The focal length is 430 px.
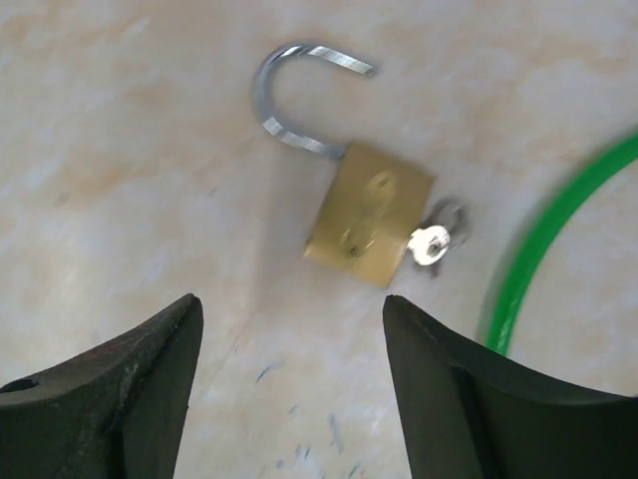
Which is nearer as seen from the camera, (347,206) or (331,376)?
(347,206)

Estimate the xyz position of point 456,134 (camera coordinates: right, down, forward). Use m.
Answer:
(0.076, -0.058, 0.241)

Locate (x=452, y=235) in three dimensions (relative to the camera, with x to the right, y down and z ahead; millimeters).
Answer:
(74, -3, 243)

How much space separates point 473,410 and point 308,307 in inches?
6.93

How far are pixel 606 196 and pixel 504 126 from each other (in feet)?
0.232

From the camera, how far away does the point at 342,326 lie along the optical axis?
24.9 cm

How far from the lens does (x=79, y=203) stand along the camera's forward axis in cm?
24.0

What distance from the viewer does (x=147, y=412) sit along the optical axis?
3.67 inches

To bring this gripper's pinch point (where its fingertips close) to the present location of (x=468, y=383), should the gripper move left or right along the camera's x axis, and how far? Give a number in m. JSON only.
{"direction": "right", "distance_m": 0.035}

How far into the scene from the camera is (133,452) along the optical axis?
0.085m

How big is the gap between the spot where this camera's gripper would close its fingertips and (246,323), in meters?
0.108

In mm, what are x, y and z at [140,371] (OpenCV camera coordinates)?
(-37, 28, 89)

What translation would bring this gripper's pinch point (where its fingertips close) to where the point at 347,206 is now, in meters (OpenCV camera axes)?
(0.023, -0.039, 0.080)

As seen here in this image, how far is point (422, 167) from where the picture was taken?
242 mm

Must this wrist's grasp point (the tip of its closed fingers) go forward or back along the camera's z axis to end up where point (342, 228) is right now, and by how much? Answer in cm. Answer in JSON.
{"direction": "forward", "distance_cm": 8.1}

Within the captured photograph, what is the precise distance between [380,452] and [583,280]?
0.155 m

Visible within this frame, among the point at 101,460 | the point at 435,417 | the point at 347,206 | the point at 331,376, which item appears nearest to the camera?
the point at 101,460

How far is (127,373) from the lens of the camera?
0.272 feet

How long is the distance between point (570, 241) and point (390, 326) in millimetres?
163

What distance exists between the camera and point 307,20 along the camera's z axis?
0.235 m

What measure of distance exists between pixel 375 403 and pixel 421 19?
0.716 ft

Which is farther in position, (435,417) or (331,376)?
(331,376)

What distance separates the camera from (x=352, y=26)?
0.235 meters

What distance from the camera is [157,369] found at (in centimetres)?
10.0

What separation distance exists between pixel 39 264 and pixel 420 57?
0.805 ft

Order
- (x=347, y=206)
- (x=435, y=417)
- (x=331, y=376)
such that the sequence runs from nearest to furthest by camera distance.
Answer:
(x=435, y=417), (x=347, y=206), (x=331, y=376)

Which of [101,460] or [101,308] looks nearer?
[101,460]
